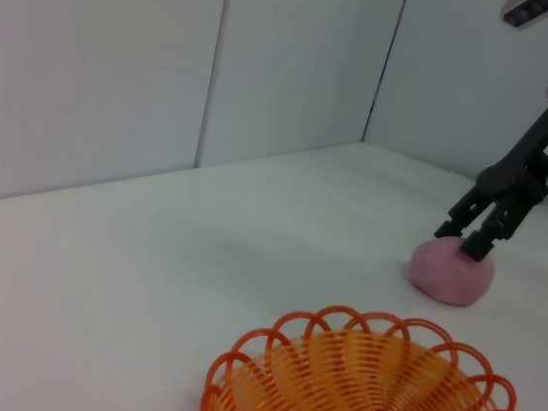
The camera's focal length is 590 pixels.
Depth-wise, of the surface at [356, 16] and the peach near [450, 274], the nearer is the peach near [450, 274].
As far as I can tell, the surface at [355, 153] is 0.87 meters from the camera.
Straight-line distance, the surface at [471, 114] to the peach near [450, 274]: 0.45 meters.
Relative to the camera, the surface at [291, 123] sits at a depth of 0.76 meters.
Measured from the camera, the surface at [168, 72] is 0.57 meters away.
